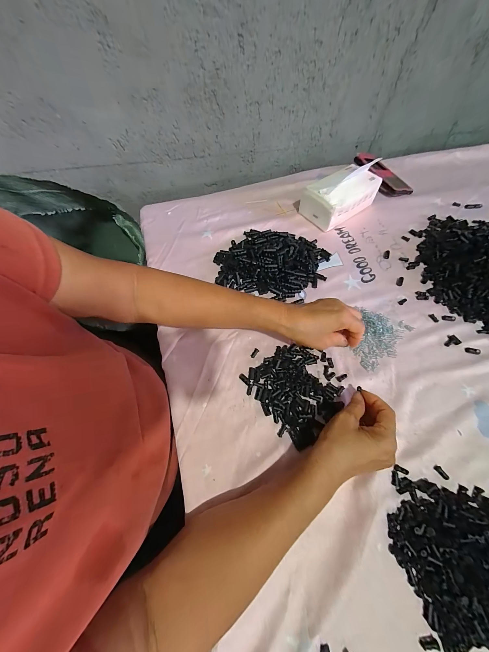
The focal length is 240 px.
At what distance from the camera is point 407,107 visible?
0.763m

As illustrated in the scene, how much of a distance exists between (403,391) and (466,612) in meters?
0.230

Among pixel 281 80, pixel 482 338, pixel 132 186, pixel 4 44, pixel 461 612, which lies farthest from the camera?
pixel 132 186

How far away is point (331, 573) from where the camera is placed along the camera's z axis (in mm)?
264

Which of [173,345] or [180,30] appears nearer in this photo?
[173,345]

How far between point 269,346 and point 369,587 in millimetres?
305

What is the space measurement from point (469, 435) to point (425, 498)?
4.66 inches

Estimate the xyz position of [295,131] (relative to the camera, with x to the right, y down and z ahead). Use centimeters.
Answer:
(16.2, -61.5, 75.0)

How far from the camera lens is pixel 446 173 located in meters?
0.631

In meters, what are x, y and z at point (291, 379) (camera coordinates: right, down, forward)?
(0.073, 0.083, 0.367)

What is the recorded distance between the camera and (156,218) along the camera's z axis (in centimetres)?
53.7

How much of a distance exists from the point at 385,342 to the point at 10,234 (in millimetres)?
492

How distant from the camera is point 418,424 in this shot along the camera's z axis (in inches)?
13.52

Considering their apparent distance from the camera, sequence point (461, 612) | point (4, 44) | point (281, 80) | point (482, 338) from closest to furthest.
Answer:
point (461, 612) < point (482, 338) < point (4, 44) < point (281, 80)

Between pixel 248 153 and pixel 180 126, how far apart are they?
8.75 inches

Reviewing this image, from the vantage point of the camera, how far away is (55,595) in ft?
0.527

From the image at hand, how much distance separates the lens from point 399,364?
0.389m

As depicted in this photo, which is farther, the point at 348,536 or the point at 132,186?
the point at 132,186

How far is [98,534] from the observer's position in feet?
0.664

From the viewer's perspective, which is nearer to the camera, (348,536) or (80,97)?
(348,536)

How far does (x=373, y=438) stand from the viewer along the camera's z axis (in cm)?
27.3

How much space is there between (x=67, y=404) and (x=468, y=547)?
45.2 cm

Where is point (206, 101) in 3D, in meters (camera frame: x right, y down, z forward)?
(-0.101, -0.607, 0.639)
